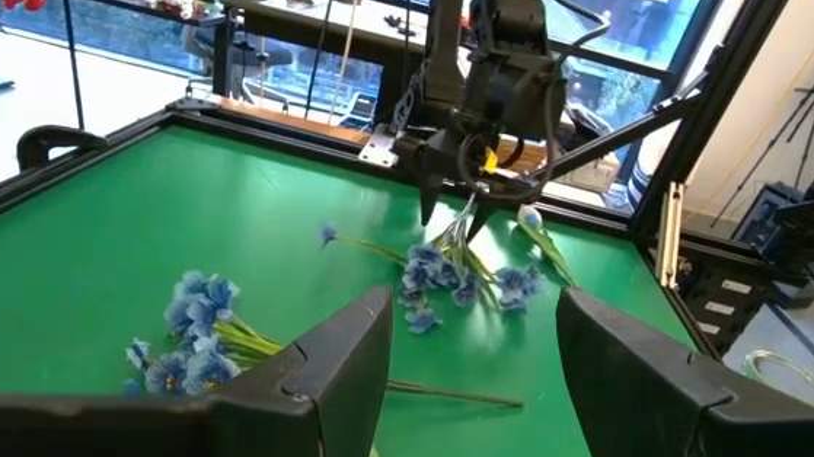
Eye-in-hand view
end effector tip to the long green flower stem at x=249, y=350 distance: 260 millimeters
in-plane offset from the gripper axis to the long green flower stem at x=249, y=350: 131 millimeters to the left, then 136 millimeters down
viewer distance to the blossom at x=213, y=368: 286 millimeters
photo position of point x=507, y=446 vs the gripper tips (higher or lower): lower
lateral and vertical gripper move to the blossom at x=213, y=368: 139 millimeters to the left, then 124 millimeters down
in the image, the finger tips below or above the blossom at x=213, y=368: above
